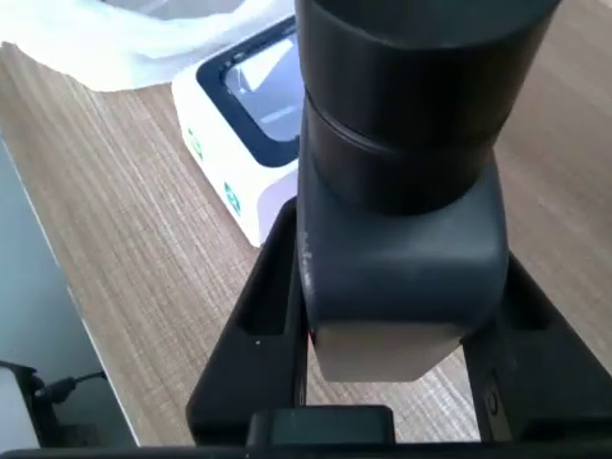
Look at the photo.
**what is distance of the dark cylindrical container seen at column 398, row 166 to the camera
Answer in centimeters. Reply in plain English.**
The camera sees the dark cylindrical container seen at column 398, row 166 at a depth of 6.3 cm.

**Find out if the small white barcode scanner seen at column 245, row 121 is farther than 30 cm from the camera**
no

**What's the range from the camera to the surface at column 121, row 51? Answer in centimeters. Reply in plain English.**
The camera is separated from the surface at column 121, row 51 by 28.4 cm.

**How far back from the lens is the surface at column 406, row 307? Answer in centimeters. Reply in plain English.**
The photo places the surface at column 406, row 307 at a depth of 7.6 cm.

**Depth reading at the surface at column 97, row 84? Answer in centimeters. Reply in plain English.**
The z-distance from the camera to the surface at column 97, row 84 is 29.8 cm.

